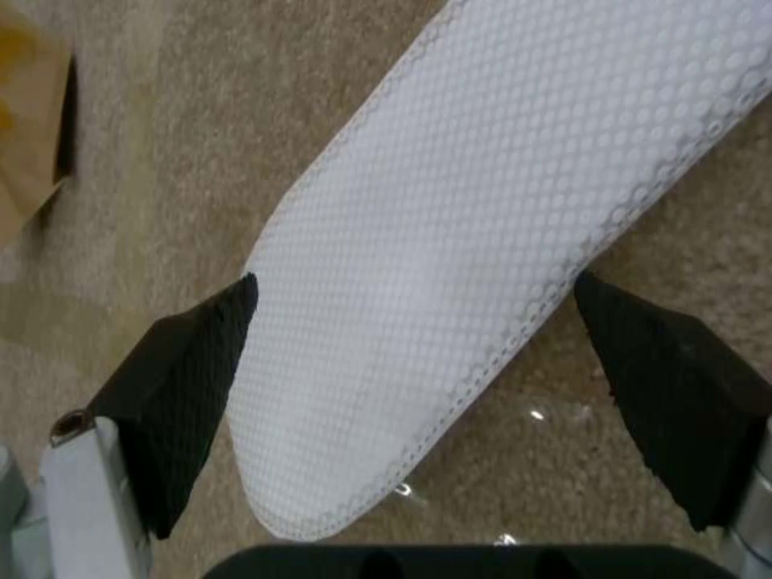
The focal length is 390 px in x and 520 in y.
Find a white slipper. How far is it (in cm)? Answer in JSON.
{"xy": [498, 217], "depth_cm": 13.5}
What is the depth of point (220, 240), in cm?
21.8
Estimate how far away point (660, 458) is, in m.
0.086
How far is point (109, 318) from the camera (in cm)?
27.6
